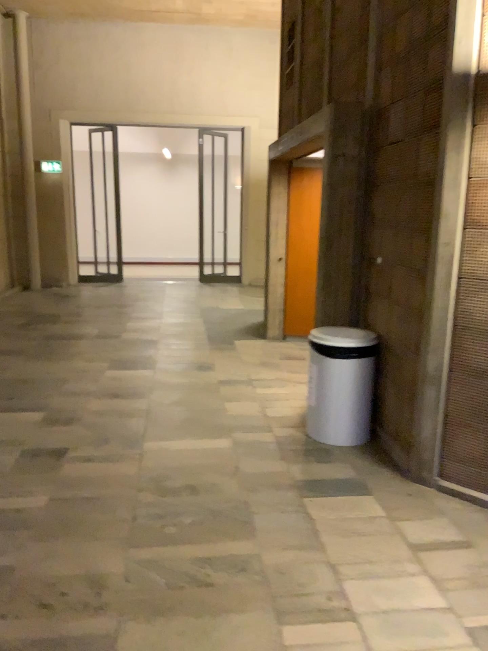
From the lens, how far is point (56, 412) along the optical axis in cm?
409

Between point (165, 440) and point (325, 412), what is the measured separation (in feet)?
3.56

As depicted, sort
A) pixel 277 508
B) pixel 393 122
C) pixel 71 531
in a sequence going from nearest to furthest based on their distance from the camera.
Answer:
pixel 71 531
pixel 277 508
pixel 393 122

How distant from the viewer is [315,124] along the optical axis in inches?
169

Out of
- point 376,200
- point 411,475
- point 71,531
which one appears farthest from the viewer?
point 376,200

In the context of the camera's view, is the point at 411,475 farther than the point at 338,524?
Yes

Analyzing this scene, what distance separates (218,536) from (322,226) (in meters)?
2.27

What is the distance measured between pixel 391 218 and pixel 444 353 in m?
1.03

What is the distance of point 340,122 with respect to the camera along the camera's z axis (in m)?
3.80

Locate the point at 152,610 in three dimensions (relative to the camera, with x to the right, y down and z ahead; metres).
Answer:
(-0.35, 1.13, 2.10)

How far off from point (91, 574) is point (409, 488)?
1772mm

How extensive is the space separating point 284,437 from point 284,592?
1.56 meters

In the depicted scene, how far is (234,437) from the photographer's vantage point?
372cm

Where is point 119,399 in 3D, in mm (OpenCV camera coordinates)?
(-990, 648, 4371)

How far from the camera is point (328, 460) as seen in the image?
3414 millimetres

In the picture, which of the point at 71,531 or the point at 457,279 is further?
the point at 457,279

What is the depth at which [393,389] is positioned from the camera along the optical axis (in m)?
3.45

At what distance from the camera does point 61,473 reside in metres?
3.16

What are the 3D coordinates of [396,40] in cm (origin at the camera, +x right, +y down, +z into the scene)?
(97, -176, 345)

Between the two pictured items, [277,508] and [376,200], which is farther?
[376,200]

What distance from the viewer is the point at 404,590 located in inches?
88.5

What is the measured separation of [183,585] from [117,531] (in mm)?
511

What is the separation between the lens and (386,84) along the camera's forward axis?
11.8ft
